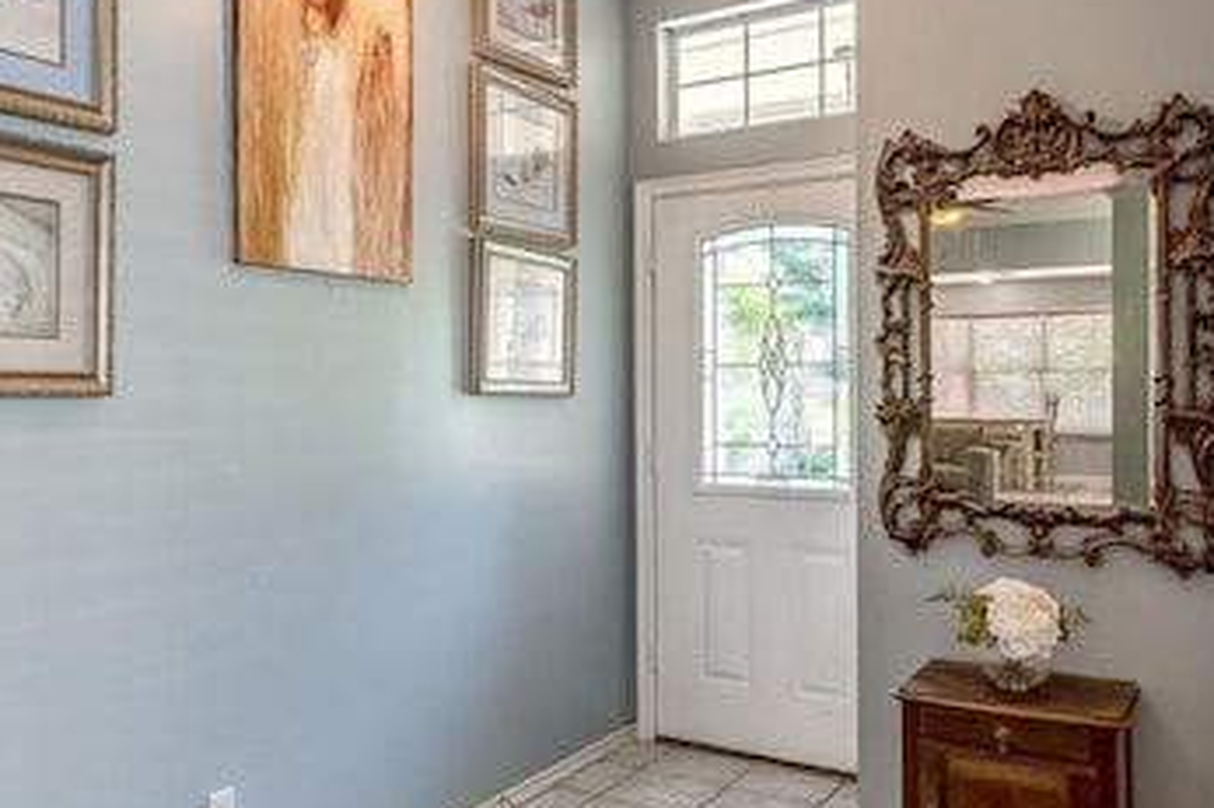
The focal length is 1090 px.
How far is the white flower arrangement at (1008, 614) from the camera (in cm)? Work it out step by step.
Opposite edges: (936, 592), (1069, 641)
True size ≈ 30.4 cm
Size in the image = √((1069 − 936)² + (641 − 592)²) = 142 px
Depth = focal length × true size / size in the image = 1090 × 30.4 / 142 = 233.4 cm
